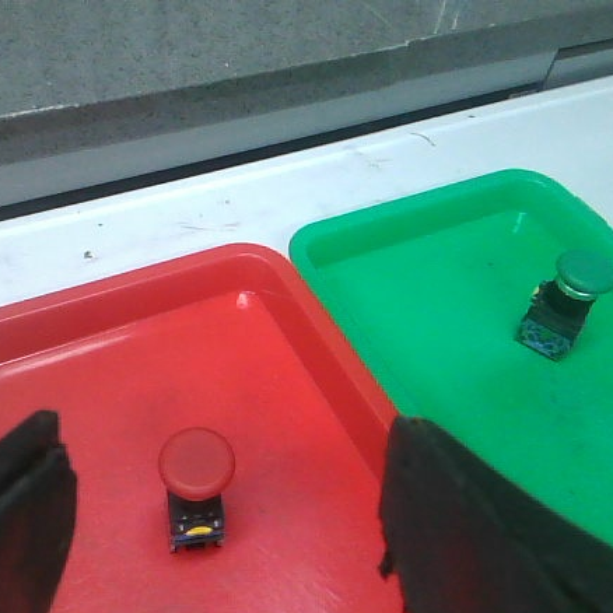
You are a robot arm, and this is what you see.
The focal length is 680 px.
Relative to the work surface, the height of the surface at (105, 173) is 1.8 cm.
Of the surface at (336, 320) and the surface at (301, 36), the surface at (336, 320) is lower.
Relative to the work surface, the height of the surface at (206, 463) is 7.6 cm.
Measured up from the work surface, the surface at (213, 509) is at 4.1 cm.
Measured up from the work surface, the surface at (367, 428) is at 2.0 cm.
